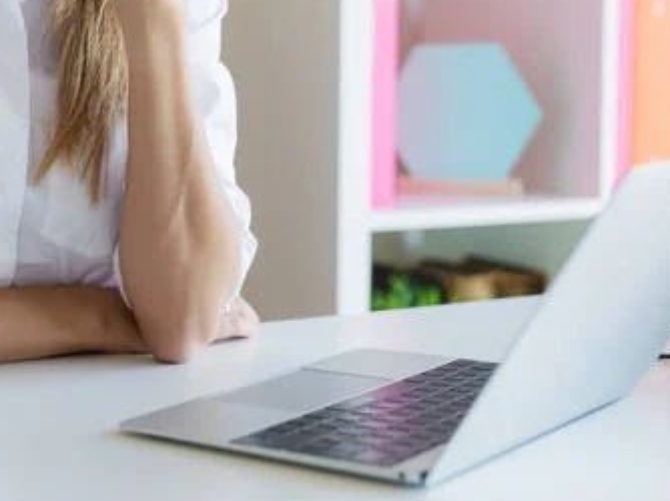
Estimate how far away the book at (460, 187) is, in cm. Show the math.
Opposite edges: (397, 185), (523, 188)
Actual size ≈ 20.8 cm
Size in the image = √((523 - 397)² + (188 - 185)²) = 126 px
Focal length ≈ 1450 px
Distance = focal length · actual size / size in the image = 1450 · 20.8 / 126 = 239.4 cm
